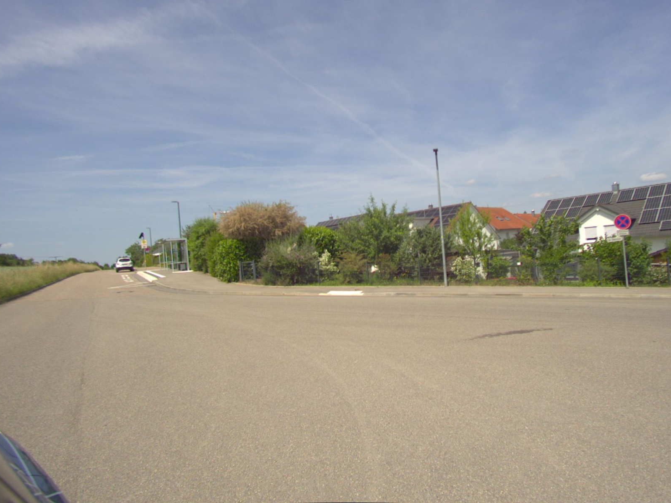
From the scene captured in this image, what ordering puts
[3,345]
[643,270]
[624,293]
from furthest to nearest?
[643,270]
[624,293]
[3,345]

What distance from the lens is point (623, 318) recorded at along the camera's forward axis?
9.62 meters

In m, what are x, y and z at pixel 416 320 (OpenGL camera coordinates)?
(1.94, -1.62, -9.98)

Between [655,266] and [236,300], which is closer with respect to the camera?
[236,300]

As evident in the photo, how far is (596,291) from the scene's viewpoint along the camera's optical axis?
15610mm

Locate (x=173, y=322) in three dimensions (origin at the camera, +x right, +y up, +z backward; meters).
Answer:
(-3.96, -1.69, -10.43)

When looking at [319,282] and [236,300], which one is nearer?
[236,300]

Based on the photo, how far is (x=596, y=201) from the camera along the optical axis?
1397 inches

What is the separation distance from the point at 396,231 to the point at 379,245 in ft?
4.19

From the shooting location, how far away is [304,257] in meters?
21.3

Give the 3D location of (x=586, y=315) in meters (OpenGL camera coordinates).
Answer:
(6.41, -1.57, -10.46)

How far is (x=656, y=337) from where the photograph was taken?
7.39 m

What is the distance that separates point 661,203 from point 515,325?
101 feet

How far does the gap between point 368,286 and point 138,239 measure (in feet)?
107

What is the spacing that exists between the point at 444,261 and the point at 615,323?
382 inches

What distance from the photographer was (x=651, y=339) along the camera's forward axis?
7.28m

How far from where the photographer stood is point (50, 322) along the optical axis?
1131cm

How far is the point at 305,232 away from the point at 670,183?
29254 mm

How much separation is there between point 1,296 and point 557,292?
72.4ft

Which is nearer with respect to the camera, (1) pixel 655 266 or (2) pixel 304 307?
(2) pixel 304 307

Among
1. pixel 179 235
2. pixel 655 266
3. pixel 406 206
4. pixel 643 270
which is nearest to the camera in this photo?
pixel 643 270

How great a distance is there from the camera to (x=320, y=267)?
21634mm

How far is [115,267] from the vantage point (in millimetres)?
50281
